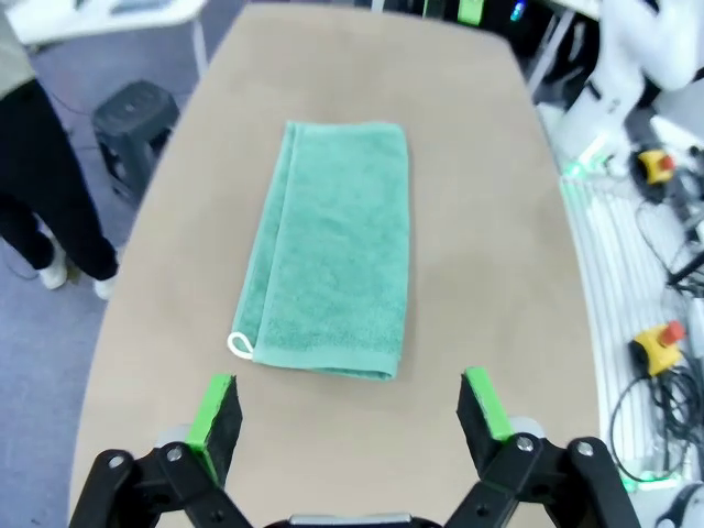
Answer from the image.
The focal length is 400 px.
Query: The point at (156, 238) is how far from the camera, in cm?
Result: Somewhere near 44.5 centimeters.
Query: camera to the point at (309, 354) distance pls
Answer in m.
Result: Roughly 0.387 meters.
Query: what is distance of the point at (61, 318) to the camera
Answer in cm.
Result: 121.8 centimeters.
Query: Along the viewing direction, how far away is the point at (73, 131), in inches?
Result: Depth: 63.4 inches.
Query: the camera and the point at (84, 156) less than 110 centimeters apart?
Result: no
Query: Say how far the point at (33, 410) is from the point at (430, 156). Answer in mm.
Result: Straight line: 1507 millimeters.
